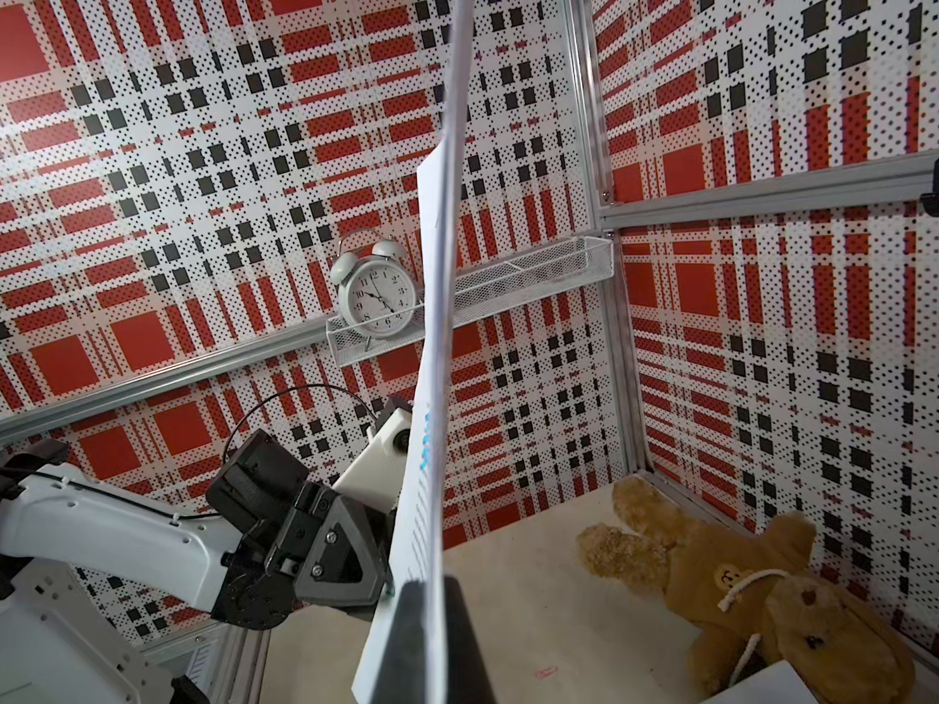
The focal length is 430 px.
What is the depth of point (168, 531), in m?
0.362
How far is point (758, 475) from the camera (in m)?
0.603
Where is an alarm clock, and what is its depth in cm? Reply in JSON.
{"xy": [377, 291], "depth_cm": 62.0}
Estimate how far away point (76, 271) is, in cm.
60.6
